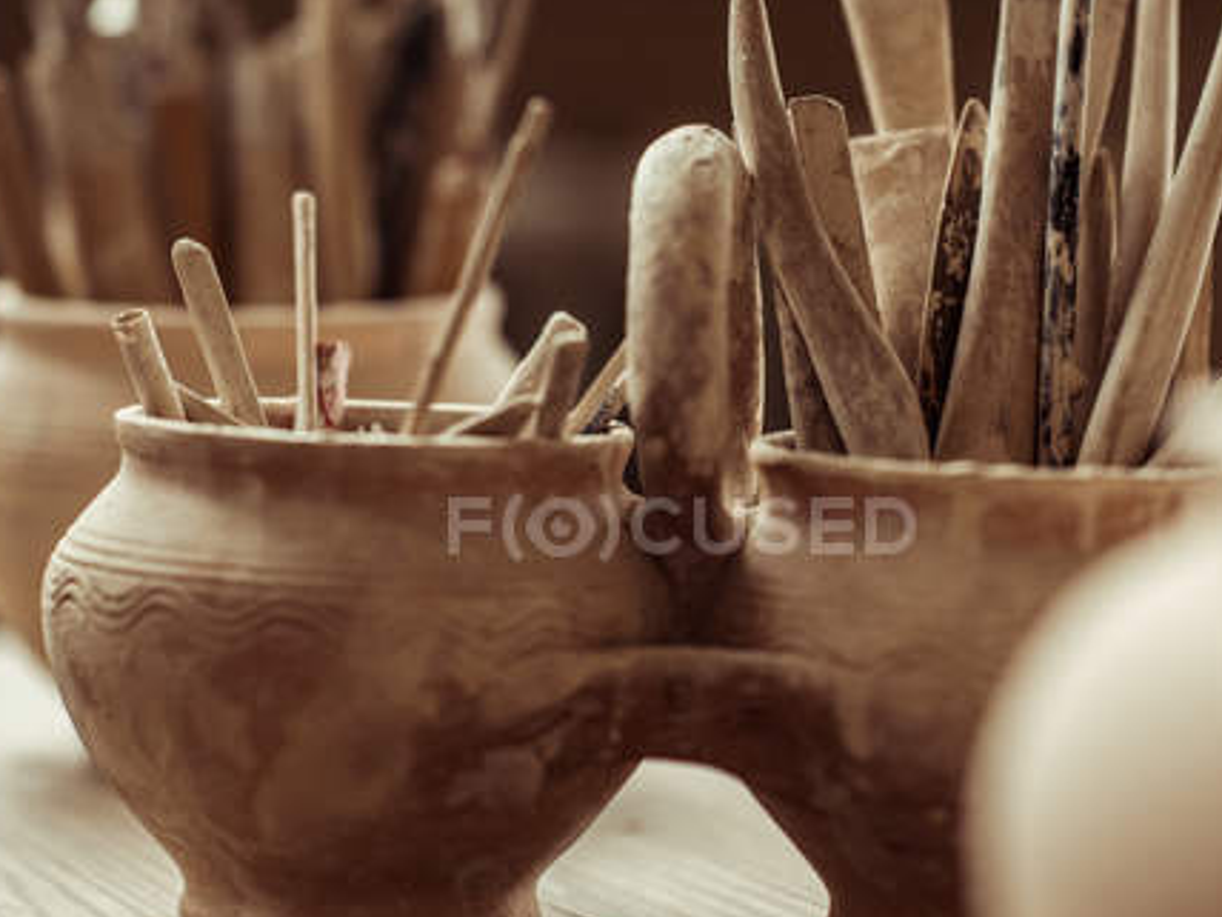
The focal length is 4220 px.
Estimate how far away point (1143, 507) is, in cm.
81.5
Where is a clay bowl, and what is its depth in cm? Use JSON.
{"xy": [349, 672], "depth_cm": 81.5}
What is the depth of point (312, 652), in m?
0.816
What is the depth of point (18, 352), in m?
1.095
